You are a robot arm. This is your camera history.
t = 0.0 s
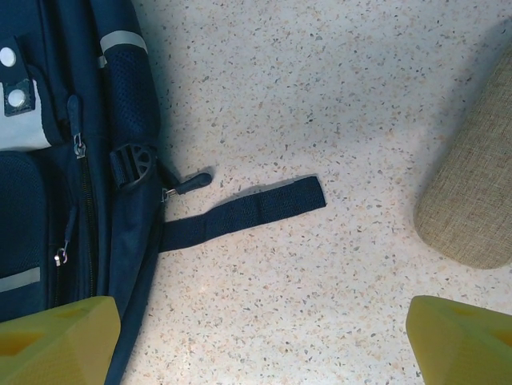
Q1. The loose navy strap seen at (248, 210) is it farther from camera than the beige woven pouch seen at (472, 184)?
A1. yes

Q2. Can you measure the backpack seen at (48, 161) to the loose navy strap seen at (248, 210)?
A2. 0.159 metres

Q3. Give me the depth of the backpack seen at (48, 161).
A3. 0.239 metres

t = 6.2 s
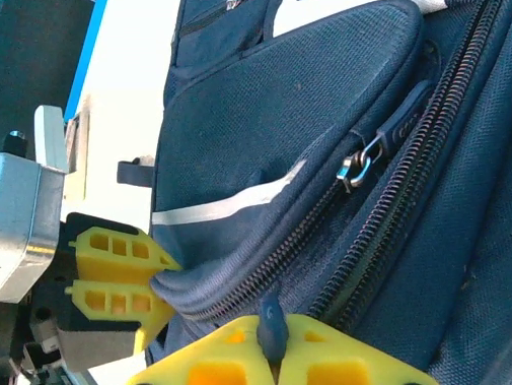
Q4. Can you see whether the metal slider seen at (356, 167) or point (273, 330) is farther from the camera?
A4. the metal slider seen at (356, 167)

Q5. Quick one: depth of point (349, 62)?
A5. 0.157 metres

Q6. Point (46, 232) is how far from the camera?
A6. 0.142 metres

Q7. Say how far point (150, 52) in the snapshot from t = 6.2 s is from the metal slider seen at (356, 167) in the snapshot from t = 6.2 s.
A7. 0.450 metres

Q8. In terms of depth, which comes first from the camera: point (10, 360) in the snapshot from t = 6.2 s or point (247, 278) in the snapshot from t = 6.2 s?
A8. point (247, 278) in the snapshot from t = 6.2 s

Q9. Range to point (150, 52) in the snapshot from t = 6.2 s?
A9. 0.511 metres

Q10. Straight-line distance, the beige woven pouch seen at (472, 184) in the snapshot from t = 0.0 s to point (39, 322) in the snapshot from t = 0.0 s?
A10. 0.207 metres

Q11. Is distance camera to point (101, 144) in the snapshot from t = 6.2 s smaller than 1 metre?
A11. yes

